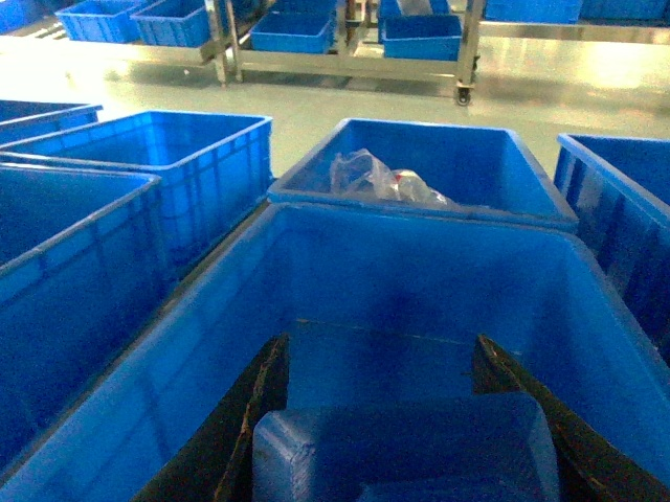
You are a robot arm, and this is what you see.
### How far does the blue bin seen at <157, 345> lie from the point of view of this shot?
Approximately 10.4 in.

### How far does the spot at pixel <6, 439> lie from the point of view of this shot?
Approximately 13.9 in.

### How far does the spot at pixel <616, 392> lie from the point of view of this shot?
Approximately 11.4 in.

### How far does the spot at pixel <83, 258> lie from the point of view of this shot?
Approximately 16.7 in.

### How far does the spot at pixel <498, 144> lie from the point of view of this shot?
Approximately 32.9 in.

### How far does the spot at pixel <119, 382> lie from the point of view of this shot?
Approximately 9.3 in.

